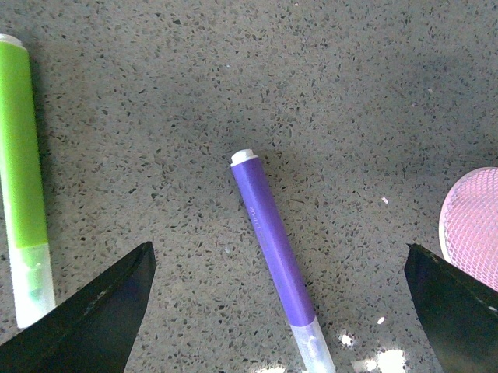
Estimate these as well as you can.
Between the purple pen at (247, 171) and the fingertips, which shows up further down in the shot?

The fingertips.

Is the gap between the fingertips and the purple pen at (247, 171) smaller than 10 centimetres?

Yes.

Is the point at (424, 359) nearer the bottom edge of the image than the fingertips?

Yes.

